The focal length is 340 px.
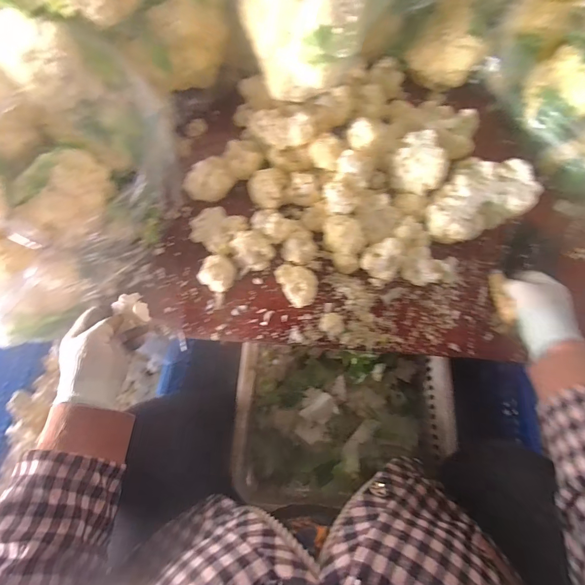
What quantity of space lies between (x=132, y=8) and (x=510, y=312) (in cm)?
66.0

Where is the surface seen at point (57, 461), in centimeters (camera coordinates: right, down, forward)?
(-21.7, 15.6, 31.4)

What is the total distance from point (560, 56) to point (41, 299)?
2.849 ft

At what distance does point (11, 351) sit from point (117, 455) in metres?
0.490

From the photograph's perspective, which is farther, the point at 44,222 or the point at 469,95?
the point at 469,95

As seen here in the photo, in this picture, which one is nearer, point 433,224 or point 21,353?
point 433,224

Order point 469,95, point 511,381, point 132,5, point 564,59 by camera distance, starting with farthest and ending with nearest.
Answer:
point 469,95 > point 511,381 > point 564,59 > point 132,5

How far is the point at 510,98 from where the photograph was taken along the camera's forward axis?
60.5 centimetres

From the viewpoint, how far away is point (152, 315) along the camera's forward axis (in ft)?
1.841

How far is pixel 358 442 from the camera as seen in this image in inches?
22.50

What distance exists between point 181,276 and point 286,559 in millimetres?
437

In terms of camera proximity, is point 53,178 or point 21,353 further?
point 21,353

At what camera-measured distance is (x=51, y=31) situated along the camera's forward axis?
0.426 meters

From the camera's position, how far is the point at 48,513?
29.5 cm

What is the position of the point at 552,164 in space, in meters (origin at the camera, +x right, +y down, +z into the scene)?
(0.451, -0.223, 0.592)

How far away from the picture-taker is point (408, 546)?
25.8 cm

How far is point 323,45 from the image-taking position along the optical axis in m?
0.417

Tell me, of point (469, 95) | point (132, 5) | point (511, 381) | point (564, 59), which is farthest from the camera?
point (469, 95)

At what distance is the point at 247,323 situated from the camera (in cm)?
55.1

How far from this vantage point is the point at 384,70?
65.2cm

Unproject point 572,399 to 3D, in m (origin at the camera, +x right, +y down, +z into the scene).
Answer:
(0.282, 0.108, 0.343)

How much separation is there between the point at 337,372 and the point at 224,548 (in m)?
0.402

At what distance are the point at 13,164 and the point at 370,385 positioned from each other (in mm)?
706
